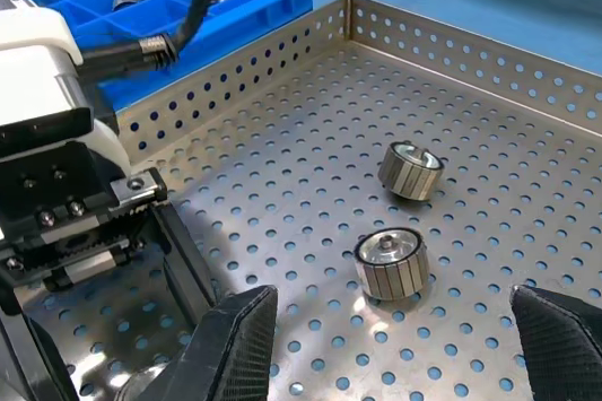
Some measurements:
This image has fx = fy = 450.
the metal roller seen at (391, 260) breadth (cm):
3
